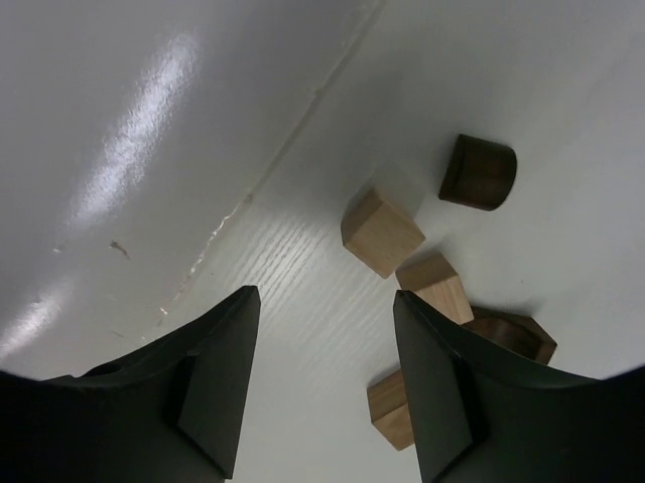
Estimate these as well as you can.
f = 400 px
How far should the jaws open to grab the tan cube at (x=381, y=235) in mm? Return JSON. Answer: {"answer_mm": 38}
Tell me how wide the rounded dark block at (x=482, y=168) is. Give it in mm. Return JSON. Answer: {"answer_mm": 33}
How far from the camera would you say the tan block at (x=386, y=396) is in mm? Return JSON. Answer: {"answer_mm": 242}
